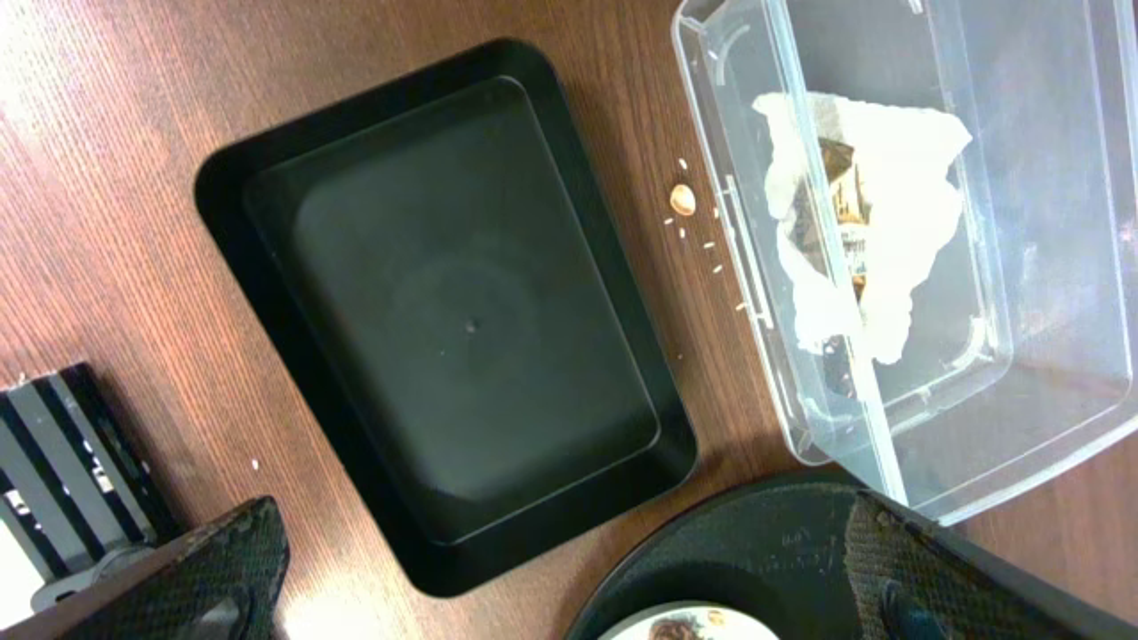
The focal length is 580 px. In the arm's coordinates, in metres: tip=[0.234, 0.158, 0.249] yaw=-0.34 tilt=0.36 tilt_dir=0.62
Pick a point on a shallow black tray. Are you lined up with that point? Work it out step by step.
Shallow black tray: pixel (404, 214)
Spot straight below the gripper: (476, 309)
Error right in the picture ≈ -0.039 m
Error up in the picture ≈ 0.056 m
Picture right, in the arm's axes = (cos(yaw), sin(yaw)) = (cos(-0.34), sin(-0.34)) = (0.943, -0.333)
Picture up, in the arm's axes = (-sin(yaw), cos(yaw)) = (0.333, 0.943)
Move = error right × picture right + error up × picture up = -0.039 × (0.943, -0.333) + 0.056 × (0.333, 0.943) = (-0.018, 0.066) m
Goal = tip + move = (0.234, 0.158) + (-0.018, 0.066) = (0.216, 0.224) m
Distance to move = √((-0.018)² + 0.066²) = 0.068 m
Lined up (within 0.02 m)? 0.068 ≥ 0.02, so no
